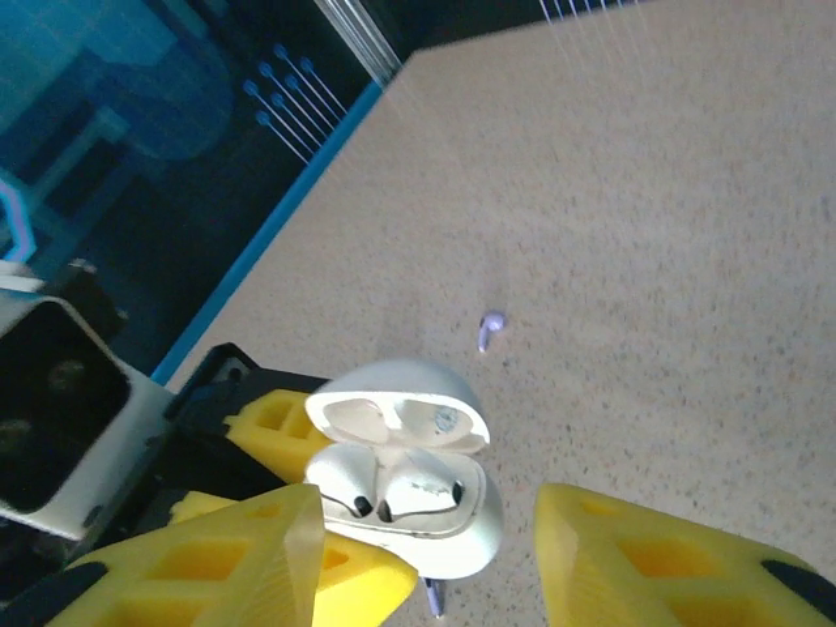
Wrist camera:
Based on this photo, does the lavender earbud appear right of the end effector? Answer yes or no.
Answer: yes
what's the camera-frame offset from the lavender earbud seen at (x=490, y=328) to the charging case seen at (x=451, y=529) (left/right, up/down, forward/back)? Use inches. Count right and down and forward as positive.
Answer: [-2, 1, -12]
